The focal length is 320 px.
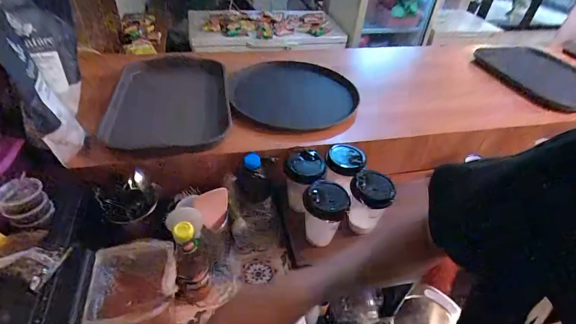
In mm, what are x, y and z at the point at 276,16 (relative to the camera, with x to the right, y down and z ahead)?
(-66, -874, 1910)

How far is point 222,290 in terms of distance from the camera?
660 millimetres

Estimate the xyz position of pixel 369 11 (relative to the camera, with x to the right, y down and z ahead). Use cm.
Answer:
(46.0, -84.7, 179.0)

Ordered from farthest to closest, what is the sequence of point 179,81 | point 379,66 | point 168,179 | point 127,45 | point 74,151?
1. point 127,45
2. point 379,66
3. point 179,81
4. point 168,179
5. point 74,151

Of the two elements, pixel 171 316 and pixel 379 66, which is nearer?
pixel 171 316

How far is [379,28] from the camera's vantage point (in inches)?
74.96

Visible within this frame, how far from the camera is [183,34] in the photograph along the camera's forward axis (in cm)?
221.9

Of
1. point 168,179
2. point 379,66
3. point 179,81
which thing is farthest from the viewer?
point 379,66

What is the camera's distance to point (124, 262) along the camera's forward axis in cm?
53.9

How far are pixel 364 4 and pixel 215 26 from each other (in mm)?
879

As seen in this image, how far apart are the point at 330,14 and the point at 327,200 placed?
145.5cm

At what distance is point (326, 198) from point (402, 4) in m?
1.765

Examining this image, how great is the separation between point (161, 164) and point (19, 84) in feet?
0.818

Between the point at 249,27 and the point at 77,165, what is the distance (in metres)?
1.452

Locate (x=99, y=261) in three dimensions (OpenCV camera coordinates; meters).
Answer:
(-0.312, 0.164, 0.526)

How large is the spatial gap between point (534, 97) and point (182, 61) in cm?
104.9

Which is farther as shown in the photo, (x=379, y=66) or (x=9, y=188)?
(x=379, y=66)

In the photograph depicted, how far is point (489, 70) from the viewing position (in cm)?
102.5

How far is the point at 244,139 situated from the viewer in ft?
2.287

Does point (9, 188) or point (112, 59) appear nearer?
point (9, 188)

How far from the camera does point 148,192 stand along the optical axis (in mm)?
622

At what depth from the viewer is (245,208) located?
2.240 ft

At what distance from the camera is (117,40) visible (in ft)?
4.945
